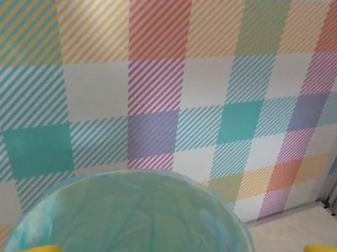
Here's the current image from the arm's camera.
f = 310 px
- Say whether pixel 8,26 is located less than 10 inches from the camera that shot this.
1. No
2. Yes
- 1
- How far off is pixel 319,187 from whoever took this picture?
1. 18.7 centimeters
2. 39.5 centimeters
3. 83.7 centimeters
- 3
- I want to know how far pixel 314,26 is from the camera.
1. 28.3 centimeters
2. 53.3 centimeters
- 2
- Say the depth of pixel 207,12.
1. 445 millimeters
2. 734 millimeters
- 1
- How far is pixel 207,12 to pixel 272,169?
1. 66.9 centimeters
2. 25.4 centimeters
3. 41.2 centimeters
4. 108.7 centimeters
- 3
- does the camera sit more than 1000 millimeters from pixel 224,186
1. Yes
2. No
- 2
